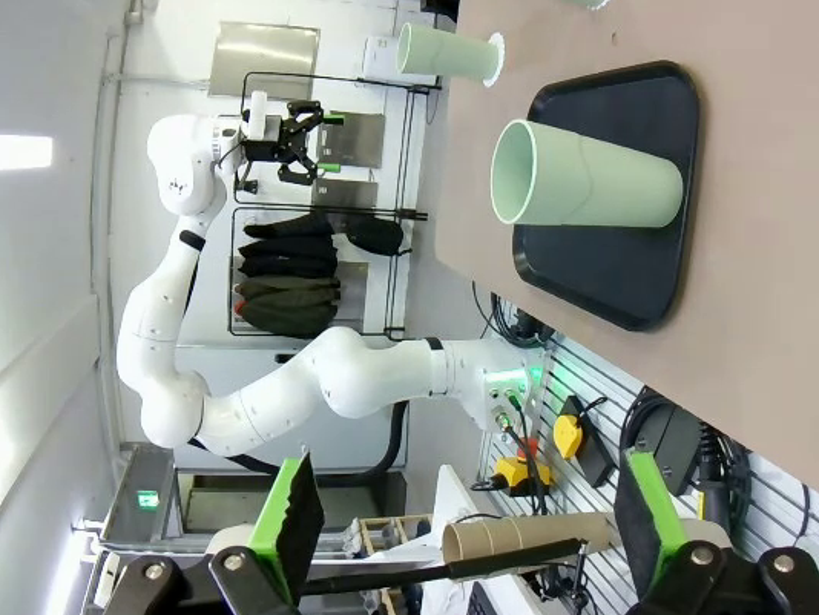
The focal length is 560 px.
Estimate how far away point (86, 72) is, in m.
3.15
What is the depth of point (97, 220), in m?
3.72
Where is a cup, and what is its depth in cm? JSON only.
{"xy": [554, 178], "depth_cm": 41.5}
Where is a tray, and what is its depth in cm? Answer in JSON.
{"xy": [615, 272], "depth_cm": 57.3}
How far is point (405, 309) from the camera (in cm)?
462.6
